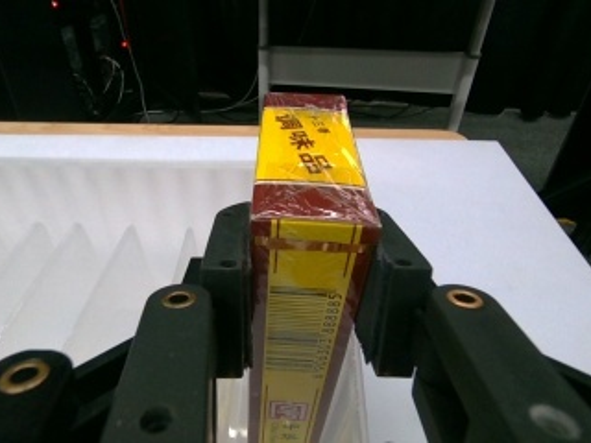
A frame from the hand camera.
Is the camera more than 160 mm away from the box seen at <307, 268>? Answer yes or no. no
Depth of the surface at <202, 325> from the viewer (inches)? around 2.5 in
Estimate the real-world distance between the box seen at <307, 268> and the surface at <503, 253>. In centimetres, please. around 22.7 cm
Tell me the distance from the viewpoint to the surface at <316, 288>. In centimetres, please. around 8.8 cm
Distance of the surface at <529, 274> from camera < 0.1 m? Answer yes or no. no
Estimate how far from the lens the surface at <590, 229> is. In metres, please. around 1.169 m
